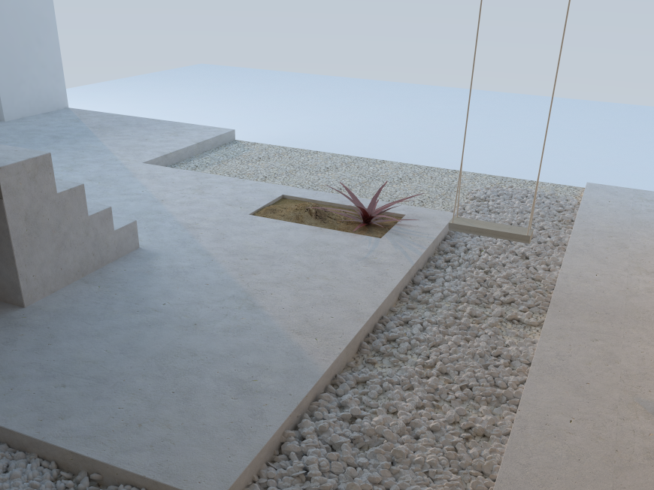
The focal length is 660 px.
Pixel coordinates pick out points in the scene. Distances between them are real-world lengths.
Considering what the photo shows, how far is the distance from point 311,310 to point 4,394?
1499 millimetres

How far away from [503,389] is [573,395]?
0.31 metres

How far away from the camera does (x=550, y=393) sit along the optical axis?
9.59 ft

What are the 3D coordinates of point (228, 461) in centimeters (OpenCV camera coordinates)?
(-36, 78, 235)

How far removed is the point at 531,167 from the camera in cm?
930

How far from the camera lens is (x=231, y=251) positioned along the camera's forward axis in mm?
4207

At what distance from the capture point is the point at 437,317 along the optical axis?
3.64 m

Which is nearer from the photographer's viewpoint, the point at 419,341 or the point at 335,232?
the point at 419,341

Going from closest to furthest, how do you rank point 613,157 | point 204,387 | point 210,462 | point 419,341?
point 210,462 → point 204,387 → point 419,341 → point 613,157

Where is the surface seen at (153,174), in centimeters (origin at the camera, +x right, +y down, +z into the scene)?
(-147, -59, 574)

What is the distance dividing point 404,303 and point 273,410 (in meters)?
1.40

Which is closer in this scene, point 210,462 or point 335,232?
point 210,462

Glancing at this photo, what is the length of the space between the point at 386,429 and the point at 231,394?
2.17 ft

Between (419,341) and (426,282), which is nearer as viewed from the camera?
(419,341)

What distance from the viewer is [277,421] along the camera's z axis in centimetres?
258

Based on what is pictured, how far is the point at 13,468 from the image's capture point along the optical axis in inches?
94.7

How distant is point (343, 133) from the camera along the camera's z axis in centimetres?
1096

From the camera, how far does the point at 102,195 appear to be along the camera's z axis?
519cm

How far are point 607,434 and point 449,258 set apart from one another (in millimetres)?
1935

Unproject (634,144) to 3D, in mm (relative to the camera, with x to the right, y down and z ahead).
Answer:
(4946, -1607, 10849)

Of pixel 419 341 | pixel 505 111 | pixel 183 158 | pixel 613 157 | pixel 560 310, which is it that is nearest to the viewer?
pixel 419 341

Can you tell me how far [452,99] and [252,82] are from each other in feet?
15.0

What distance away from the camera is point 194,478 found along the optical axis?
2264mm
